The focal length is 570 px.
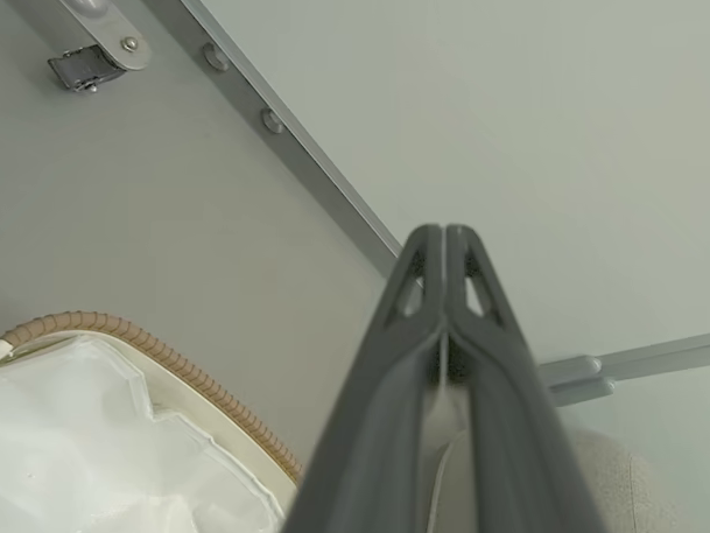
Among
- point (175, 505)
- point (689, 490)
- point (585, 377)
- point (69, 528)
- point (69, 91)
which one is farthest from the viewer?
point (689, 490)

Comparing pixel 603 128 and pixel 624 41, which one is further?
pixel 603 128

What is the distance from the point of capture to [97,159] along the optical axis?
572 mm

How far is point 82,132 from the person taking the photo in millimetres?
565

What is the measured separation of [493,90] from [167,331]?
0.41m

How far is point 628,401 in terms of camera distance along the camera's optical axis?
928 millimetres

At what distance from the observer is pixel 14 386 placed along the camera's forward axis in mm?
385

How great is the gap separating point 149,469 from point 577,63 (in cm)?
52.9

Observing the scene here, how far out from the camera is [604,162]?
616 mm

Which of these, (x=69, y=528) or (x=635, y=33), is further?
(x=635, y=33)

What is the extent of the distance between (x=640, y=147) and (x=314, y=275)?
43.3 centimetres

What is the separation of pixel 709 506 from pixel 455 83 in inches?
41.12

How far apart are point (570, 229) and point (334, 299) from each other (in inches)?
12.83

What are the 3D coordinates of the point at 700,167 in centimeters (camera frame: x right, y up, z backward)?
(38.6, 10.9, -58.6)

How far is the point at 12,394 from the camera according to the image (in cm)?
38.9

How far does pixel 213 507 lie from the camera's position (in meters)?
0.49

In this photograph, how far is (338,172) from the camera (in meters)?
0.73

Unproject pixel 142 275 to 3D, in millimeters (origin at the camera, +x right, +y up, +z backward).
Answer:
(-202, -7, -579)

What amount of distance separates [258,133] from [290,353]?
28.8 cm

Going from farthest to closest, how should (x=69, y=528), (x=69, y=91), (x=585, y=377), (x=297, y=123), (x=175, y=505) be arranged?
(x=585, y=377) > (x=297, y=123) > (x=69, y=91) > (x=175, y=505) > (x=69, y=528)

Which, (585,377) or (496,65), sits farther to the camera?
(585,377)

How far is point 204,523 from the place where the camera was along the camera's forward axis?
492mm

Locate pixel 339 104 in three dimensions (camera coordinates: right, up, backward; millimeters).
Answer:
(-17, 190, -658)
